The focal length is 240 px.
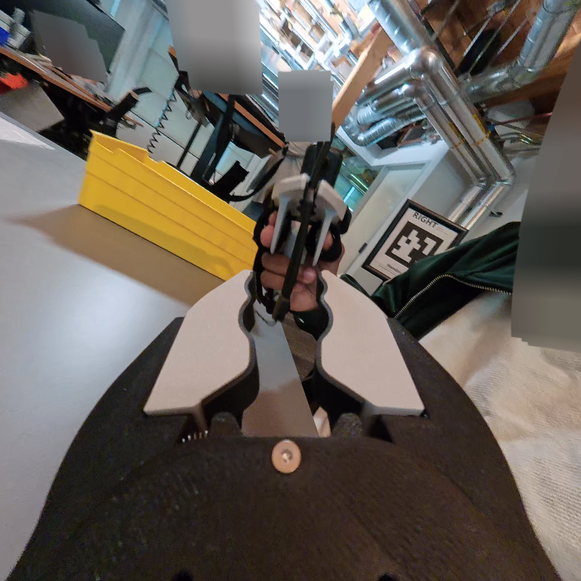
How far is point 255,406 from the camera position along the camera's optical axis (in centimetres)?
22.8

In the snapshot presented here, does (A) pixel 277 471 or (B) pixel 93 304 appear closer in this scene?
(A) pixel 277 471

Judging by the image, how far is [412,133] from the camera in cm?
347.6

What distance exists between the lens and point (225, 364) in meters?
0.07

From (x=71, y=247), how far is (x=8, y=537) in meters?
0.26

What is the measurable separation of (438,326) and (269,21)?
16.757 feet

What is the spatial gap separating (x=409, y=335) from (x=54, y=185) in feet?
1.66

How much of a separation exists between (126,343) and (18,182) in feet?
0.98

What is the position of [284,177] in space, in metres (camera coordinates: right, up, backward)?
(-0.046, 0.886, -1.907)

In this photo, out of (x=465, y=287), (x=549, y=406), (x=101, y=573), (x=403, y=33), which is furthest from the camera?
(x=403, y=33)

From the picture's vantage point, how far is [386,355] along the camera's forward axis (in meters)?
0.08

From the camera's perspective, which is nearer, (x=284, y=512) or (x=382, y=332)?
(x=284, y=512)

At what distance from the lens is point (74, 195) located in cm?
37.7

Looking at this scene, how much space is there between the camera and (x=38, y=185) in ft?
1.09

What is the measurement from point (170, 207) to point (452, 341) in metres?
0.42

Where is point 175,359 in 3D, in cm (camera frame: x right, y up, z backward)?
(-3.6, -2.2, -7.6)

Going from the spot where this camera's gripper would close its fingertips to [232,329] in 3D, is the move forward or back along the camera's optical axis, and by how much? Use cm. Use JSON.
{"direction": "back", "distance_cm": 5.7}

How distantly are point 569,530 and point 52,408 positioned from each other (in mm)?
317

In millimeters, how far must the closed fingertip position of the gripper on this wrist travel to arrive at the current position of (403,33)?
3084

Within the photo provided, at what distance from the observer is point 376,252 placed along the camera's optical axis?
38.59 inches

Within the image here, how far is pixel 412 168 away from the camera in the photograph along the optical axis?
3.40 metres

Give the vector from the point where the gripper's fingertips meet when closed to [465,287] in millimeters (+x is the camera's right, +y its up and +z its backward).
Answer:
(219, -7, -158)

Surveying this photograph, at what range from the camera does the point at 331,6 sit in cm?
219.3

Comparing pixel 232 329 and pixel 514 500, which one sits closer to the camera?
pixel 514 500

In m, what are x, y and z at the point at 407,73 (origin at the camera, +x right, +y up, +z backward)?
(1.012, 1.886, -2.114)

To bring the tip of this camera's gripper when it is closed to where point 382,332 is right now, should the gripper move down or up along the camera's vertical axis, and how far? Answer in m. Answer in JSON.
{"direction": "down", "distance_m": 0.024}

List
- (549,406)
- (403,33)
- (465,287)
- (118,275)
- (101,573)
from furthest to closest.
(403,33) > (465,287) > (118,275) > (549,406) > (101,573)
